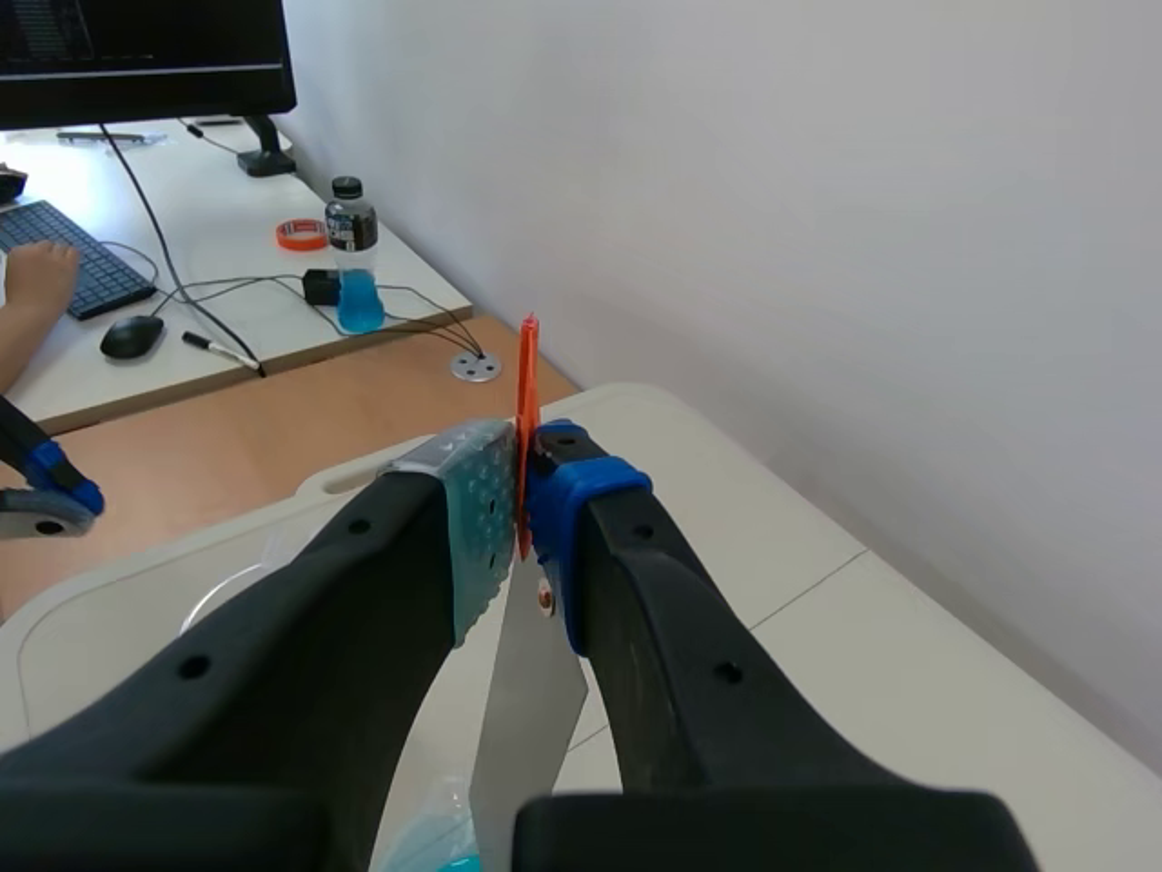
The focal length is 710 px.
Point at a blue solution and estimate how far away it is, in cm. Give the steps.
Pixel: (360, 309)
Opposite edges: (361, 269), (361, 333)
Span in the image = 333 - 269 = 64 px
Actual span ~ 9.4 cm
Distance from the camera = focal length * actual span / span in the image = 710 * 9.4 / 64 = 104.3 cm
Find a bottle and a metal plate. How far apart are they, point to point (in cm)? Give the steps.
Bottle: pixel (353, 226), depth ~ 96.8 cm
Metal plate: pixel (469, 367), depth ~ 104.5 cm
Difference in the image plane ~ 23.8 cm
Depth difference = 104.5 - 96.8 = 7.7 cm
Total distance = sqrt(difference in the image plane**2 + depth difference**2) = sqrt(23.8**2 + 7.7**2) = 25.0 cm
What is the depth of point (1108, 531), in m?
0.522
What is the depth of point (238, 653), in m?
0.065
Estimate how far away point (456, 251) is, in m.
1.189
